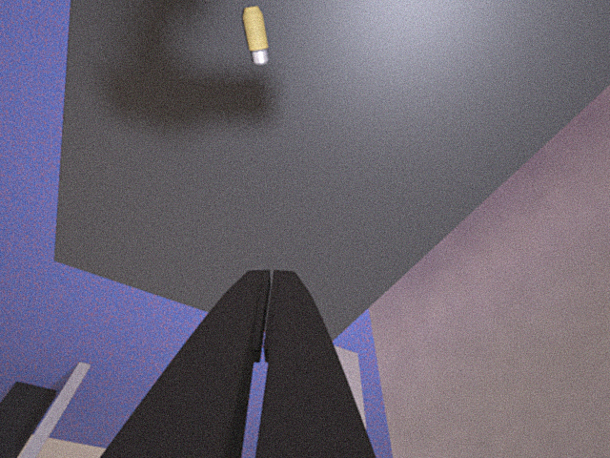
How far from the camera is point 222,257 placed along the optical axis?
0.51 metres

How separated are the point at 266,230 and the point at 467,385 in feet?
1.37

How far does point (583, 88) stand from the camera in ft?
1.12

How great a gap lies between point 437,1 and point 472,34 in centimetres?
4.9

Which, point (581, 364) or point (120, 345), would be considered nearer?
point (581, 364)

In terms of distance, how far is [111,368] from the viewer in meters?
2.35

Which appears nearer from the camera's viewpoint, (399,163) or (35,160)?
(399,163)

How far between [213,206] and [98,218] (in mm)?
178

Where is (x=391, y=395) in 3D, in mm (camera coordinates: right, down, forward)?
(181, 350, 658)

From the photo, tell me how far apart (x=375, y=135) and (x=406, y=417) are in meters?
0.54

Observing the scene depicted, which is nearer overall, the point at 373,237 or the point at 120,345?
the point at 373,237

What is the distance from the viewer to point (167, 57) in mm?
333

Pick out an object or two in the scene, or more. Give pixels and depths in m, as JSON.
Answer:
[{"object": "plug", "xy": [255, 34], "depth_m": 0.302}]

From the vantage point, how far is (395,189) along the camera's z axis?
42.4cm

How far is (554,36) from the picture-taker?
31.2 cm

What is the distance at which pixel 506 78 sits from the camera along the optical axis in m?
0.34

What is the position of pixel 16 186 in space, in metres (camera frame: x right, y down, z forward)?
(-1.274, -0.187, 1.382)

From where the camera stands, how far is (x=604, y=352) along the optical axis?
1.234 feet
